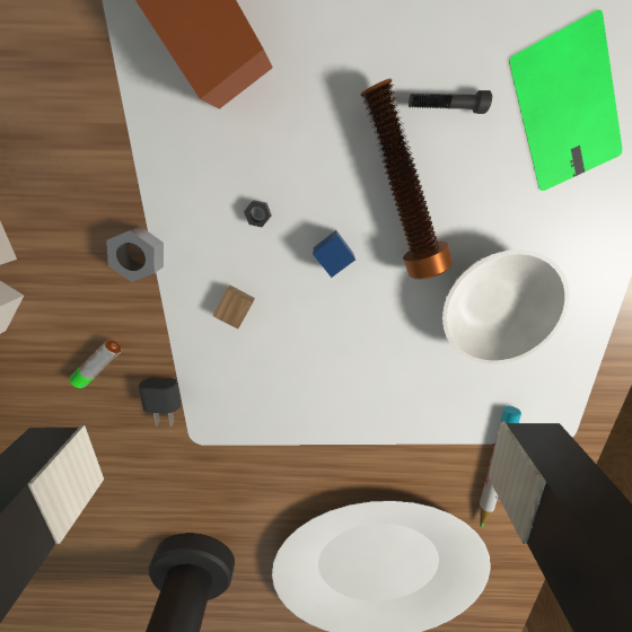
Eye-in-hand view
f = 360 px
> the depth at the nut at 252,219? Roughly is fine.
249 millimeters
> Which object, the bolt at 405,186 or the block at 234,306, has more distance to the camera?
The block
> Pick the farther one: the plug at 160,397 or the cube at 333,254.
The plug
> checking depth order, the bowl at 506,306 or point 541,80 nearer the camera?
Point 541,80
